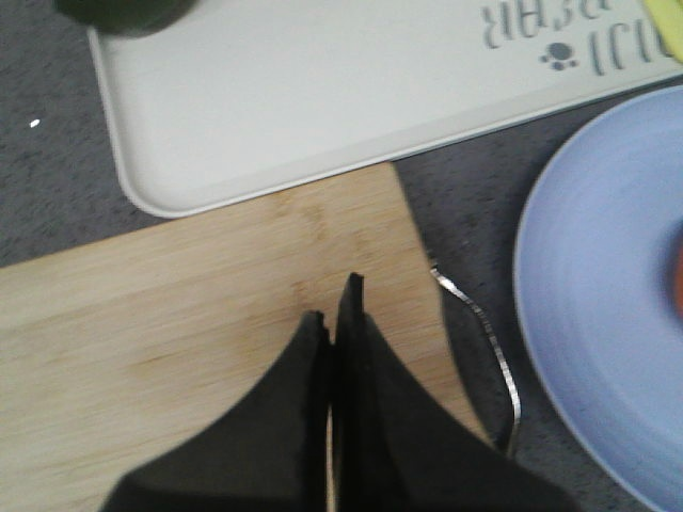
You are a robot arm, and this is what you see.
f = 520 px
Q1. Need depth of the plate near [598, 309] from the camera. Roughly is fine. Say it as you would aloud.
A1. twenty-eight centimetres

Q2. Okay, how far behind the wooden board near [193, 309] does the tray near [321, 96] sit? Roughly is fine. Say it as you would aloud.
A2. four centimetres

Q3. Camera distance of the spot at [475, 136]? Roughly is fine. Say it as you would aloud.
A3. thirty centimetres

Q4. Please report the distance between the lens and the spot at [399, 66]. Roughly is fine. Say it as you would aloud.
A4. thirty-two centimetres

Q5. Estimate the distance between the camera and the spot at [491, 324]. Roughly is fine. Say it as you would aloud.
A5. twenty-eight centimetres

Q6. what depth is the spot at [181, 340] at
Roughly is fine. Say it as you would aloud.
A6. twenty-seven centimetres

